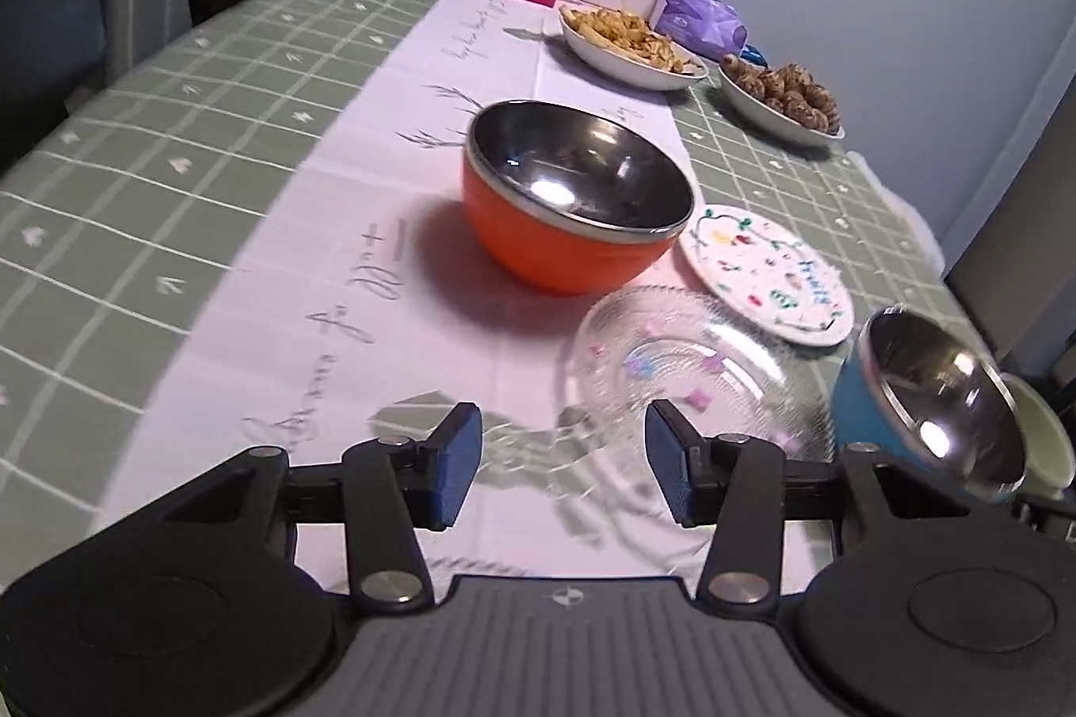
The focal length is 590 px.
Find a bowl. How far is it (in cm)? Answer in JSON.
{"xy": [566, 186], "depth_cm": 34.2}
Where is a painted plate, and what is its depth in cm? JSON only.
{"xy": [751, 261], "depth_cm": 41.4}
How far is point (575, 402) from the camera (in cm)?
26.8
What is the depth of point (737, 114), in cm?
69.9
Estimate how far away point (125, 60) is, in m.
1.02
